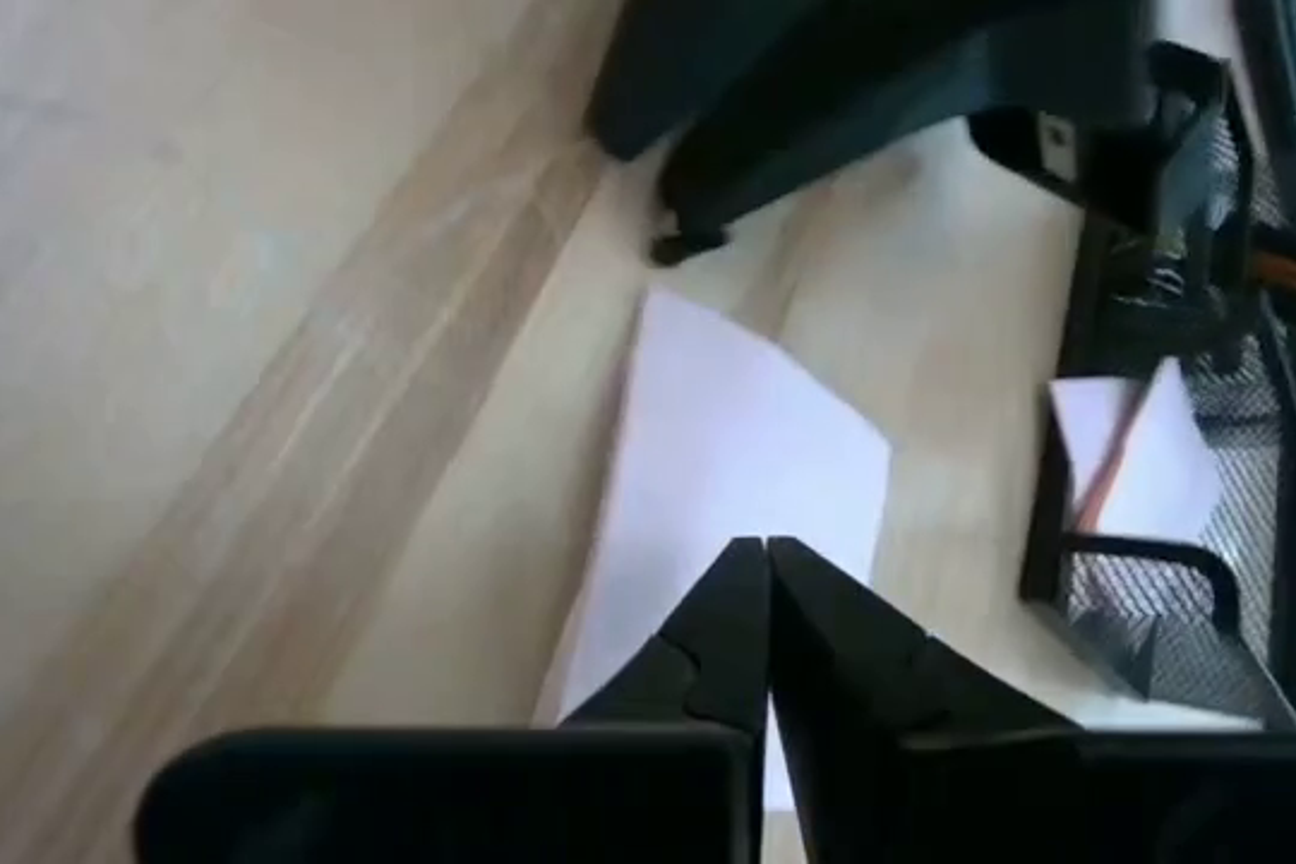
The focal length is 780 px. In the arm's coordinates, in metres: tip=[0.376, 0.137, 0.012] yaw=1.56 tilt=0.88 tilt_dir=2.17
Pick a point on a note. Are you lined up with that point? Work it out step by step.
Note: pixel (730, 469)
Where the gripper would land if lowered vertically: (639, 559)
Offset right in the image ≈ 0.022 m
Offset up in the image ≈ 0.015 m
Image right, in the arm's axes = (cos(yaw), sin(yaw)) = (cos(1.56), sin(1.56)) = (0.011, 1.000)
Image up, in the arm's axes = (-sin(yaw), cos(yaw)) = (-1.000, 0.011)
Move = offset right * image right + offset up * image up = 0.022 * (0.011, 1.000) + 0.015 * (-1.000, 0.011) = (-0.015, 0.022) m
Goal = tip + move = (0.376, 0.137) + (-0.015, 0.022) = (0.361, 0.159) m
Length of the move = sqrt((-0.015)^2 + 0.022^2) = 0.027 m
Lined up (within 0.02 m)? 0.027 >= 0.02, so no
